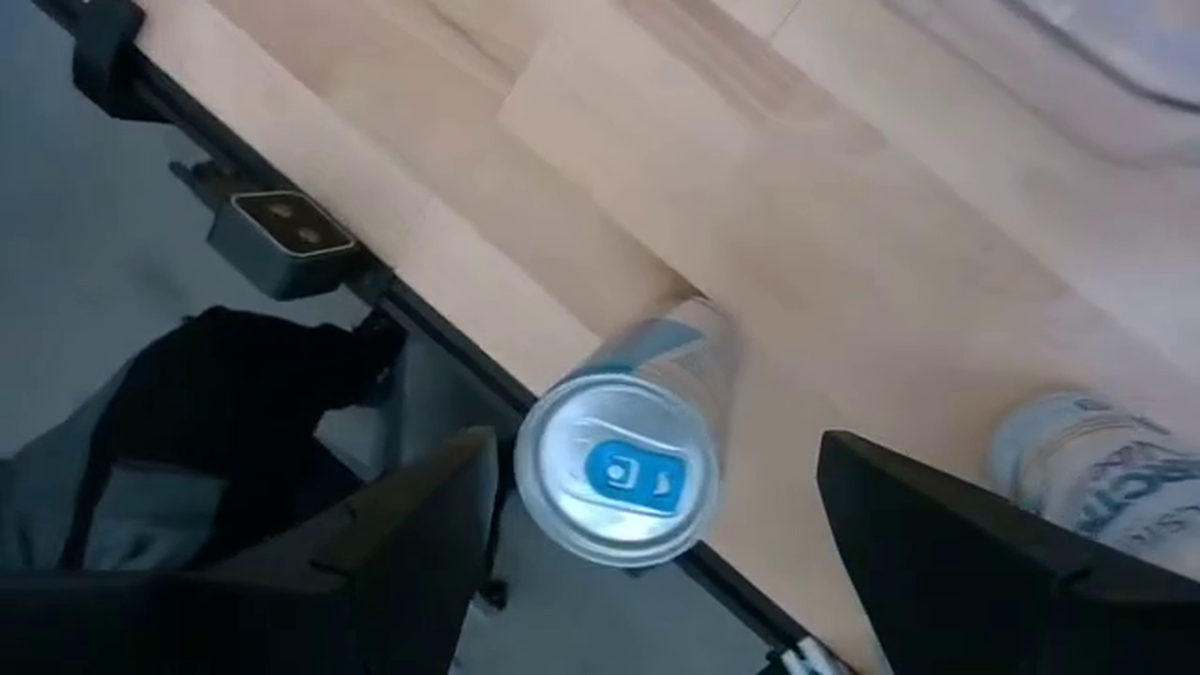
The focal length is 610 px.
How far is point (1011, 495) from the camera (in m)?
0.229
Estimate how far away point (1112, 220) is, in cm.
22.6
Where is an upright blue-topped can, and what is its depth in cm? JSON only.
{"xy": [615, 469], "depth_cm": 15.9}
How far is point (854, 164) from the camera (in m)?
0.243
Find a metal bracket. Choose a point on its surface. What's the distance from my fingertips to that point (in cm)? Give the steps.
Where the fingertips would meet: at (663, 442), depth ≈ 10.9 cm
Metal bracket: at (282, 225), depth ≈ 26.9 cm
Forward = object depth - fingertip depth = 26.9 - 10.9 = 16.0 cm
Right of the fingertips ≈ -15.4 cm
Down from the fingertips ≈ -6.9 cm
Straight-line distance = √(forward² + right² + down²) = √(16.0² + (-15.4)² + (-6.9)²) = 23.3 cm
